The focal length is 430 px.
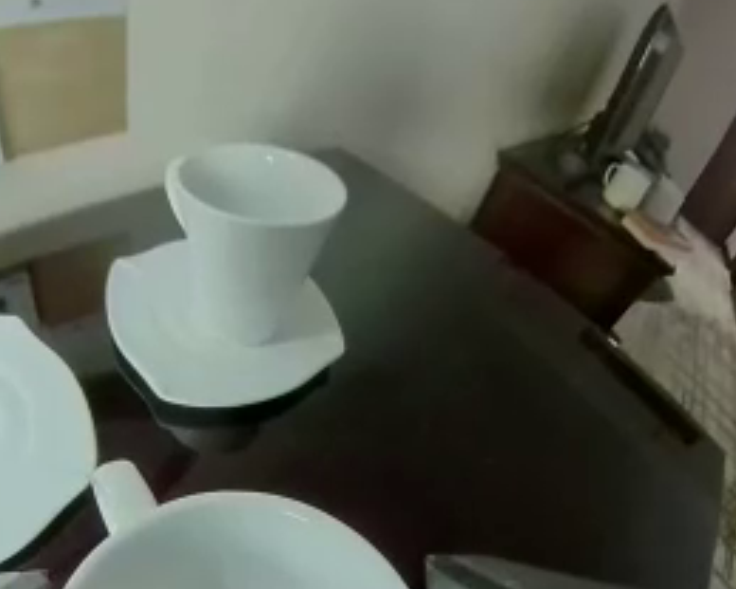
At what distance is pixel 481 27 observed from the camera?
0.68m

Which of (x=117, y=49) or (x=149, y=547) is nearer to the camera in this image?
(x=149, y=547)

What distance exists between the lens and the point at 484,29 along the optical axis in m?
0.69

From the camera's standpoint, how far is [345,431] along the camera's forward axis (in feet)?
0.78

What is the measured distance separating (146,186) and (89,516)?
30.5 cm

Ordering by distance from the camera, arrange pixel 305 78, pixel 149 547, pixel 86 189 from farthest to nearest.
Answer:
pixel 305 78, pixel 86 189, pixel 149 547

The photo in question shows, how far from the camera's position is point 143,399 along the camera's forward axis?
0.658 feet

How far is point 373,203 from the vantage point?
46.3 centimetres

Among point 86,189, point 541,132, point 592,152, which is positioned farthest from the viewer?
point 541,132

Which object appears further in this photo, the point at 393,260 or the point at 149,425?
the point at 393,260

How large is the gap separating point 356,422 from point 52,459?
16.6 centimetres

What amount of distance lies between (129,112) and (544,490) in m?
0.41

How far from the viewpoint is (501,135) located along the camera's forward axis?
1.07 meters

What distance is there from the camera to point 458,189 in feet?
3.44

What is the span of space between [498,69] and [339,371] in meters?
0.78

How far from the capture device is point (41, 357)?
7.16 inches

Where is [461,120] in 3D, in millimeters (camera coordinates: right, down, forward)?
(185, -327, 833)

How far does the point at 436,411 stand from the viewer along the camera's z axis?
27.5cm

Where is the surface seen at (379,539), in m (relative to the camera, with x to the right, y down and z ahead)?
(0.011, 0.120, 0.197)

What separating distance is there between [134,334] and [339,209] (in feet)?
0.44

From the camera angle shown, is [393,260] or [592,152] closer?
[393,260]

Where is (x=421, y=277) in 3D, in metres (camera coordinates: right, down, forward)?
(0.047, -0.015, 0.386)

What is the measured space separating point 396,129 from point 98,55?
47.3 centimetres
